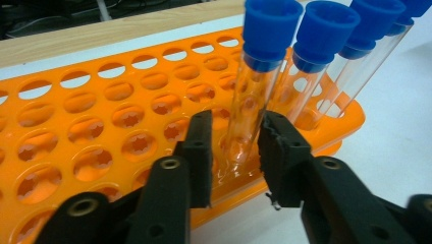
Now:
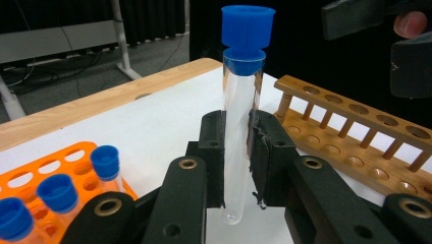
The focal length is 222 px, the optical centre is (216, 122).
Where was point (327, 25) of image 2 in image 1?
moved
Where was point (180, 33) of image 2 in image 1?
out of view
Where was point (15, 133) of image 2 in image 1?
[152, 25]
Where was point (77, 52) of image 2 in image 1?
out of view
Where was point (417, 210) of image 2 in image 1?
on the gripper
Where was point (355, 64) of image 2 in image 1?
out of view
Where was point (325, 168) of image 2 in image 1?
on the gripper
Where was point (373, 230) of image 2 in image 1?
on the gripper
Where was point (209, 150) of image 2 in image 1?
on the gripper
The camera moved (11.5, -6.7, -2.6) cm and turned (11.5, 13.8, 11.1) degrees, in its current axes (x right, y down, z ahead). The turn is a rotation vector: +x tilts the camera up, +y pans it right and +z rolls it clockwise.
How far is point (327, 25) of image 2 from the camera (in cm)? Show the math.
Same point in image 1: it moved, so can't triangulate
Depth by eye: about 16.9 cm
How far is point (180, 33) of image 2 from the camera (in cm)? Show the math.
Same point in image 1: out of view, so can't triangulate
Depth by eye: about 251.8 cm
